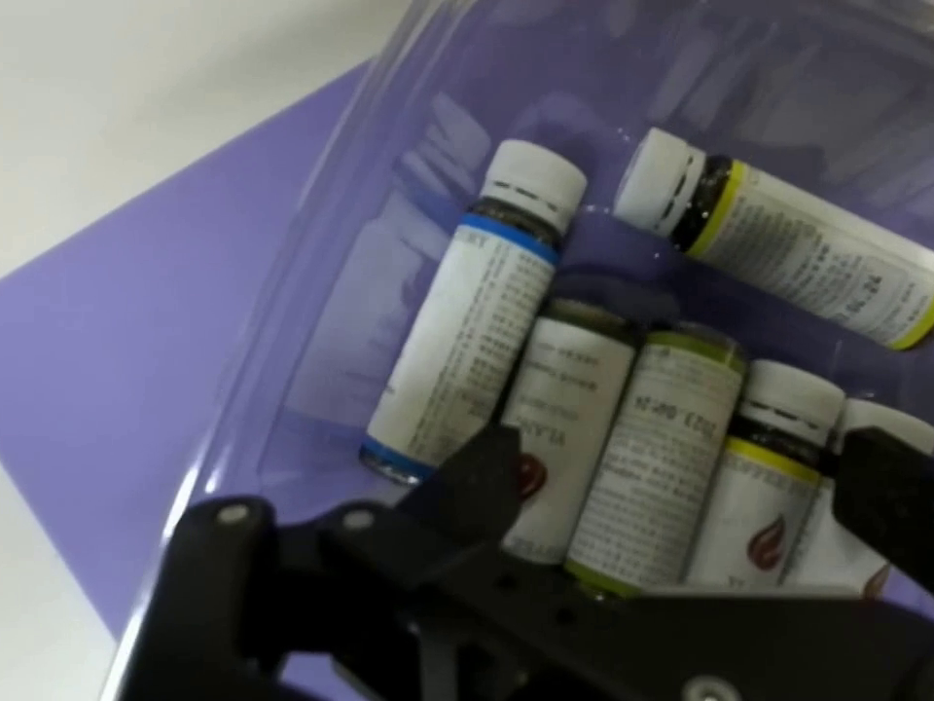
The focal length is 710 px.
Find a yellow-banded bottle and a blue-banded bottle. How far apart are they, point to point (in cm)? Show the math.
Yellow-banded bottle: at (791, 239), depth: about 15.8 cm
Blue-banded bottle: at (463, 336), depth: about 15.1 cm
Offset across the image: about 7.5 cm
Depth offset = 15.8 - 15.1 = 0.7 cm
Straight-line distance = sqrt(offset across the image^2 + depth offset^2) = sqrt(7.5^2 + 0.7^2) = 7.5 cm
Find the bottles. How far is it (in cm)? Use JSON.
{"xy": [655, 457], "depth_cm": 15.0}
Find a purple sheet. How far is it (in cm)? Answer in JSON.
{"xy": [123, 331], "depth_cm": 17.0}
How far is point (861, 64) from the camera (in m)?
0.184
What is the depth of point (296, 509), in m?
0.171
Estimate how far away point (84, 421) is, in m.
0.169
